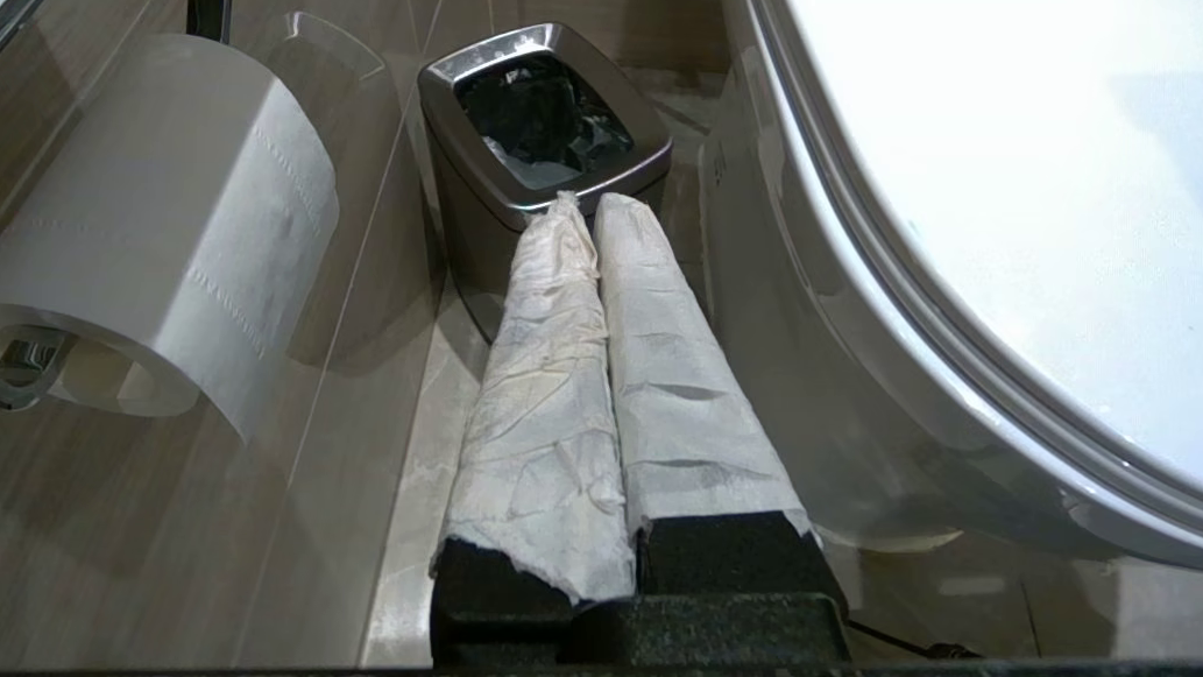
[request] Is the paper roll at (x=156, y=223)'s width under 20 cm? Write 1 for yes and 0 for no.
[reply] 1
